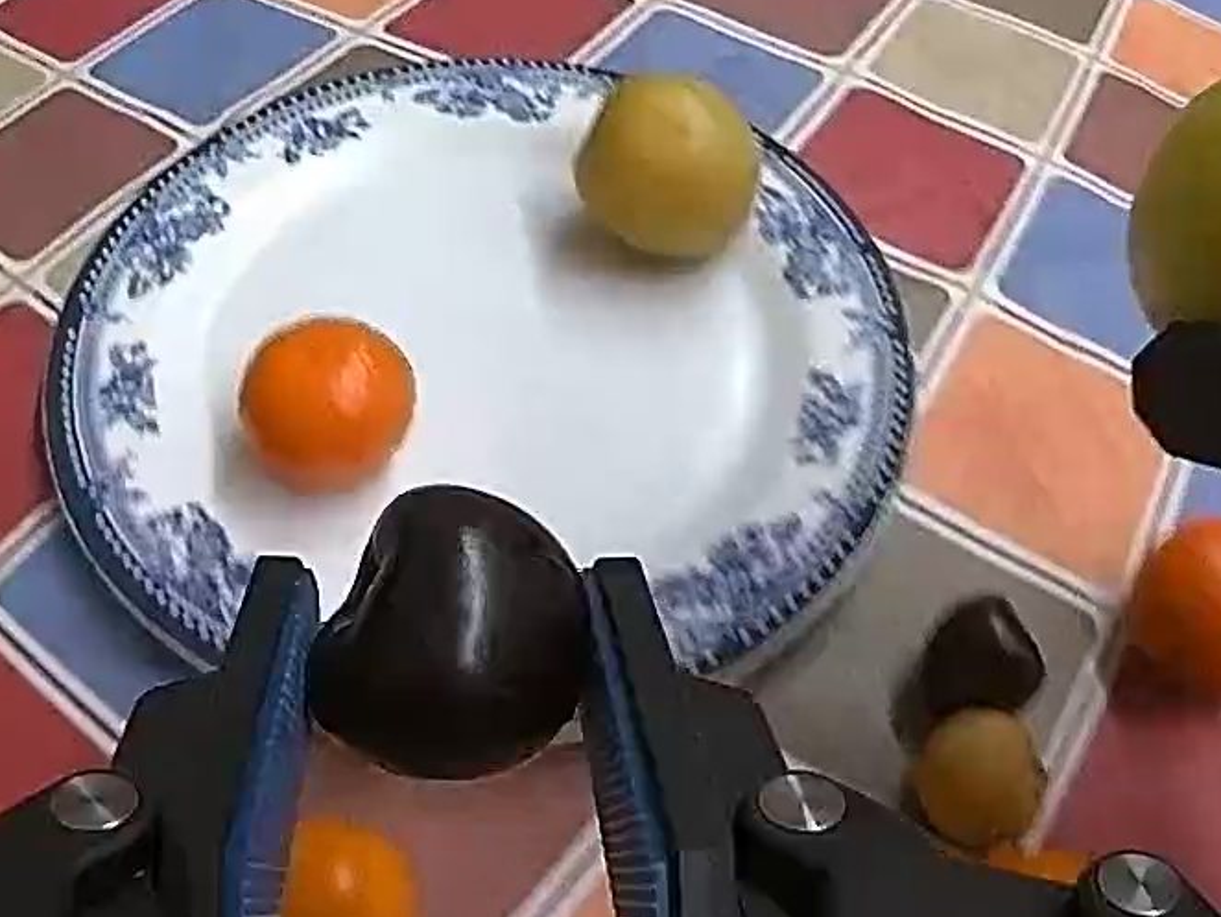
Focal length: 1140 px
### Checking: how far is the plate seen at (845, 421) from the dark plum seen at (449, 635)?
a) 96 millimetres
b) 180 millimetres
b) 180 millimetres

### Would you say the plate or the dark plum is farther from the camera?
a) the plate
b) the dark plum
a) the plate

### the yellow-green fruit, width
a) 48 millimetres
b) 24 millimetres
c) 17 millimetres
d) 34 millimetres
a) 48 millimetres

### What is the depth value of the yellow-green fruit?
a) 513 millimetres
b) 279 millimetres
b) 279 millimetres

